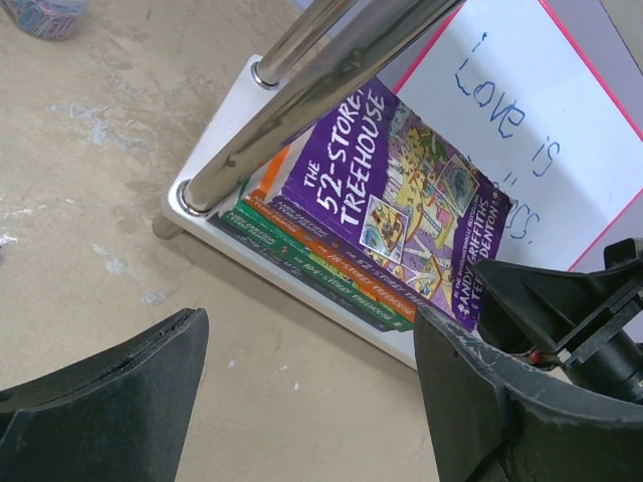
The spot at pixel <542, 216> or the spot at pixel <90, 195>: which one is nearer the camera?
The spot at pixel <90, 195> is nearer.

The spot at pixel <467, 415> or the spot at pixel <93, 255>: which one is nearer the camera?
The spot at pixel <467, 415> is nearer.

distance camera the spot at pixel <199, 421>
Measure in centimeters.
The spot at pixel <199, 421> sits about 34.4 cm away.

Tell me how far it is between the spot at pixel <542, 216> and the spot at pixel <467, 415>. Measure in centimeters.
I'd say 58.6 cm.

